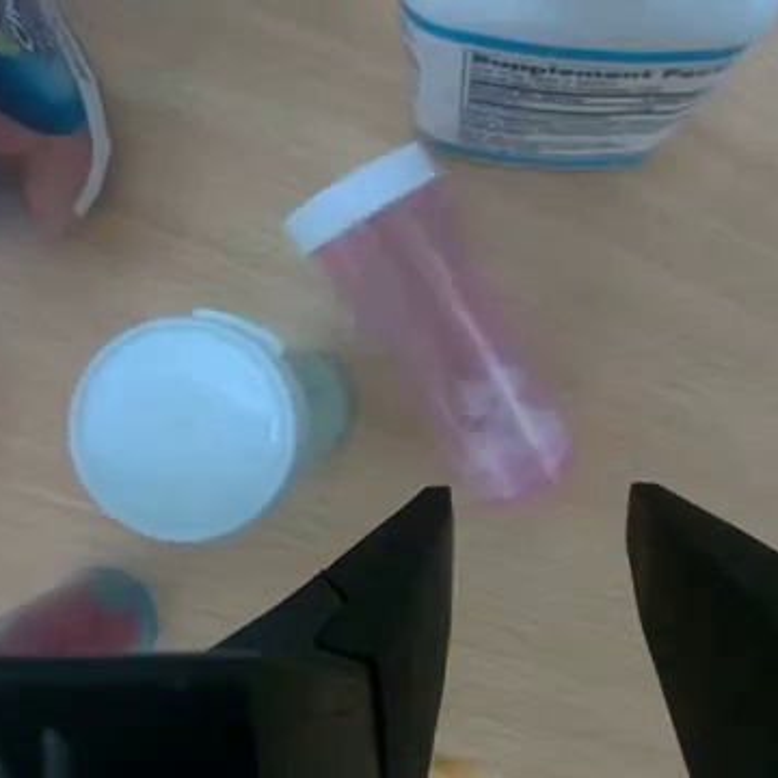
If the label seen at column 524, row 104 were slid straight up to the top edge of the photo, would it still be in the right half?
Yes.
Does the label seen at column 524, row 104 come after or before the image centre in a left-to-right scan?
After.
